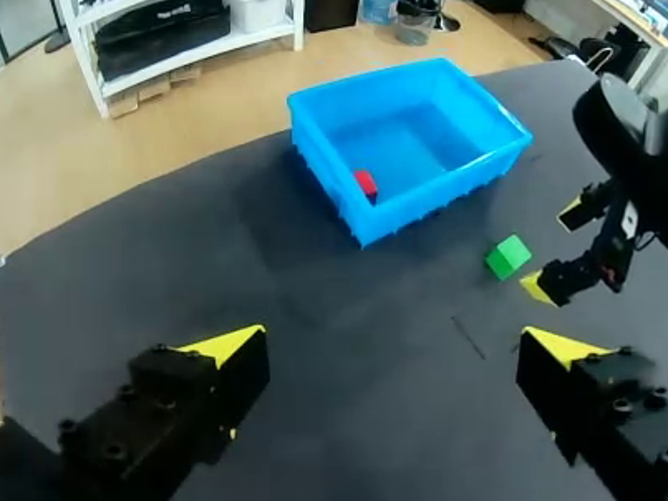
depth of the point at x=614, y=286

6.0 inches.

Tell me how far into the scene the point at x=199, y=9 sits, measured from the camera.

53.1 inches.

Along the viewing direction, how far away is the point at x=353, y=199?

11.2 inches.

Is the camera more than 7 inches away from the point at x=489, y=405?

Yes.

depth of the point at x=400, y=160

15.3 inches.

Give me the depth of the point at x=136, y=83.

56.8 inches.

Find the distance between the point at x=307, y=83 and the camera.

61.0 inches.

